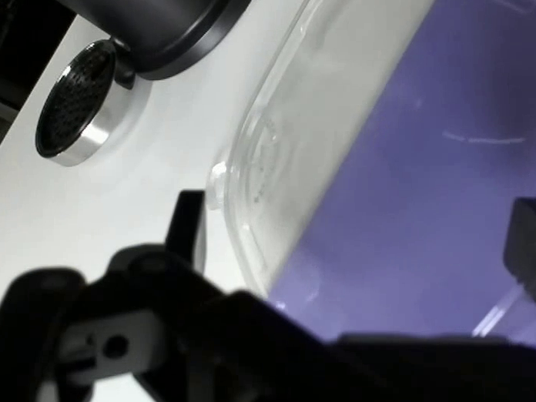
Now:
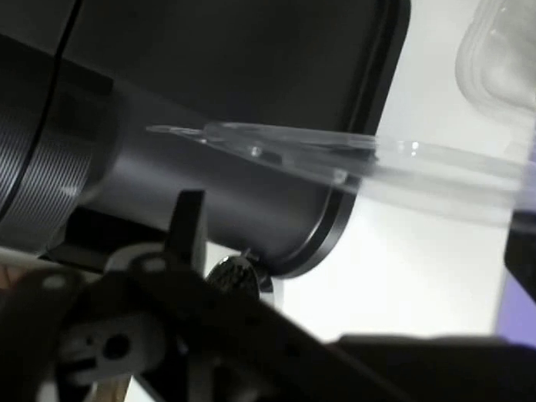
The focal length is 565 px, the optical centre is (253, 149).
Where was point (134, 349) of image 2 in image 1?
on the gripper
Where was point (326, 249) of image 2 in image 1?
[203, 49]
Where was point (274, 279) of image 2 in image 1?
[139, 77]
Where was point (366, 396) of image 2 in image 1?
on the gripper
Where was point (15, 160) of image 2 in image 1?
out of view
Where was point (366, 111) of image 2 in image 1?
out of view
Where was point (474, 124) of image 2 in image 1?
out of view
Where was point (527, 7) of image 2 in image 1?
out of view
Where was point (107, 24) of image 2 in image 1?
out of view
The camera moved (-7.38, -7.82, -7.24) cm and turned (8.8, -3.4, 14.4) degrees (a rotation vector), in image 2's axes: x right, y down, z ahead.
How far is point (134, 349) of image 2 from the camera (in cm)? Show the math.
Match in image 1: it moves with the camera, so can't triangulate
Estimated depth ≈ 11.6 cm
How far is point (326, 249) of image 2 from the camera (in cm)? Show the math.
Match in image 1: (203, 49)
Lens distortion: small
With the camera's turn undone = (203, 49) rotated by (-8.8, 3.4, -14.4) degrees = (225, 147)
Shift in y = 147 − 249 = -102 px
Pixels from centre = 147 − 149 = -2 px
Depth = (focal length × move down − pixels from centre × move ahead) / shift = (565 × (-7.82) − (-2) × (-7.24)) / (-102) = (-4418.3 − 14.48) / (-102) = -4432.78 / (-102) = 43.5 cm
